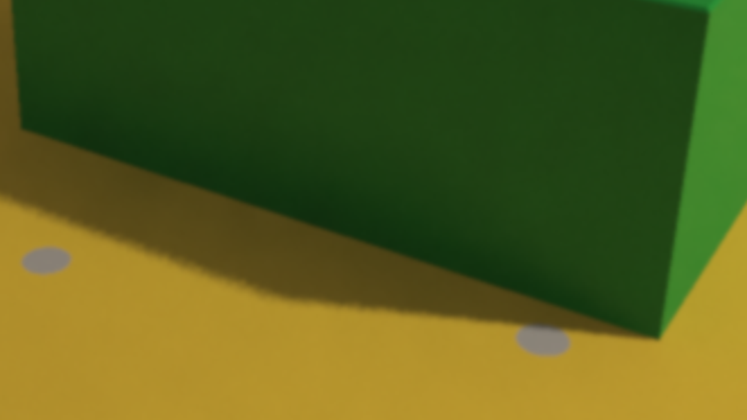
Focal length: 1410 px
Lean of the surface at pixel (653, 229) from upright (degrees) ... 0
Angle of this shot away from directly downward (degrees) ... 59
